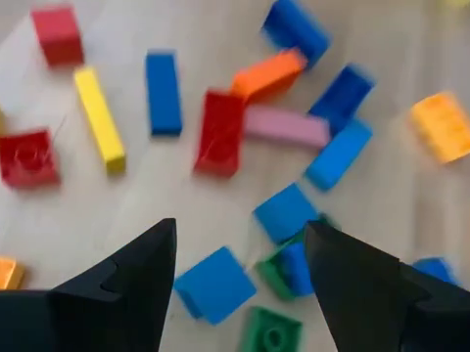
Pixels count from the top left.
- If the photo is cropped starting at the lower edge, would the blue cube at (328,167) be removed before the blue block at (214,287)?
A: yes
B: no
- B
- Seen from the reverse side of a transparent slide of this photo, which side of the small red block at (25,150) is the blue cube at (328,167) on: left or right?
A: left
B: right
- A
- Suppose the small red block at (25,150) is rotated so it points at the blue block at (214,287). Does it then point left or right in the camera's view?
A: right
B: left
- A
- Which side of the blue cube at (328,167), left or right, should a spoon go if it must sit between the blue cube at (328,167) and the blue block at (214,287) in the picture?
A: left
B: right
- A
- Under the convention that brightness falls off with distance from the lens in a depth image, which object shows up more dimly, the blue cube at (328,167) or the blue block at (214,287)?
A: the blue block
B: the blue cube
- B
